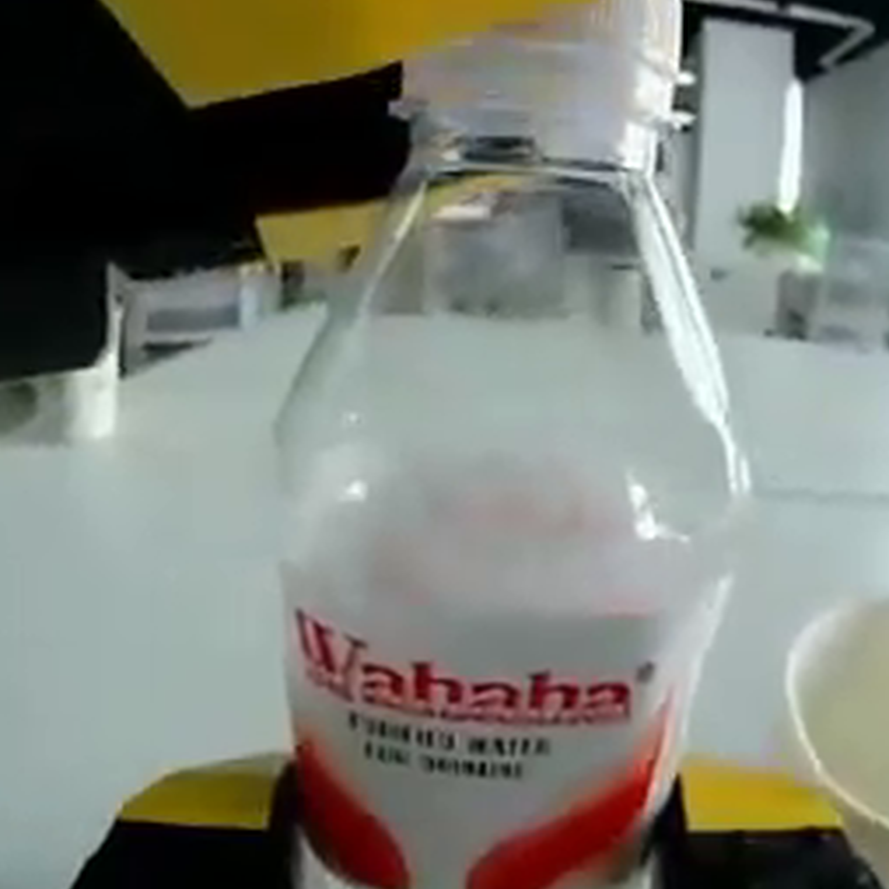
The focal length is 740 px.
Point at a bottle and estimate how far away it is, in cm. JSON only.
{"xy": [512, 460], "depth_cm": 6.7}
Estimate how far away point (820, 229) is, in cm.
303.4
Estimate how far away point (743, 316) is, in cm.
301.3
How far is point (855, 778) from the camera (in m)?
0.122
